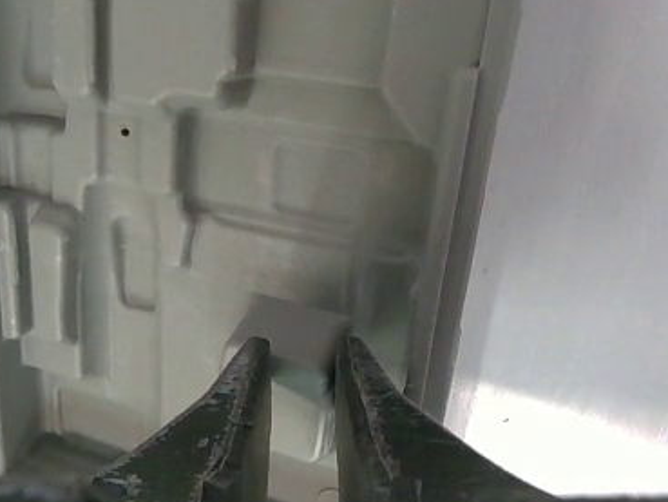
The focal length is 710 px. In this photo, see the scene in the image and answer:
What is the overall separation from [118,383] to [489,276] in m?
0.095

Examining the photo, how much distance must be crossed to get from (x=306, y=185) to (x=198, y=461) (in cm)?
7.3

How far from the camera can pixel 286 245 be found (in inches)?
5.88

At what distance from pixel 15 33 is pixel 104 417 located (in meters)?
0.097

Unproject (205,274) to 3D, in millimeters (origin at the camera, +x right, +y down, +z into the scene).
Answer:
(-29, 5, 157)

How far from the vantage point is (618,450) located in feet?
0.497

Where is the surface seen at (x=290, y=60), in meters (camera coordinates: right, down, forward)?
(-0.008, -0.037, 0.137)

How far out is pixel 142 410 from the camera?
177mm

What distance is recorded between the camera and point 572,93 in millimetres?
134

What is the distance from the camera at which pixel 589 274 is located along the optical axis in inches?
5.61

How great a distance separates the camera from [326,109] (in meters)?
0.139

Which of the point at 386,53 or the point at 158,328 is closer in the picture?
the point at 386,53

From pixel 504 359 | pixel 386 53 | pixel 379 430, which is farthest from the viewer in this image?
pixel 504 359

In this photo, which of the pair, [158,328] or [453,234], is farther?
[158,328]

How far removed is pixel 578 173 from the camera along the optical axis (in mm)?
138

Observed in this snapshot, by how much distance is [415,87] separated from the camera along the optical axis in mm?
128

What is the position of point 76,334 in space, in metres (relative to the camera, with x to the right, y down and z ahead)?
(-0.063, 0.020, 0.170)

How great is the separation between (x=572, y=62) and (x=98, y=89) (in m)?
0.093

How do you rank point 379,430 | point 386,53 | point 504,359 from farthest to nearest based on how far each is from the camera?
1. point 504,359
2. point 386,53
3. point 379,430

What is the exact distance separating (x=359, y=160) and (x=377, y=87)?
1.4 centimetres

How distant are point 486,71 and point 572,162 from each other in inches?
1.05

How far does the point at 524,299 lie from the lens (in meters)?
0.148
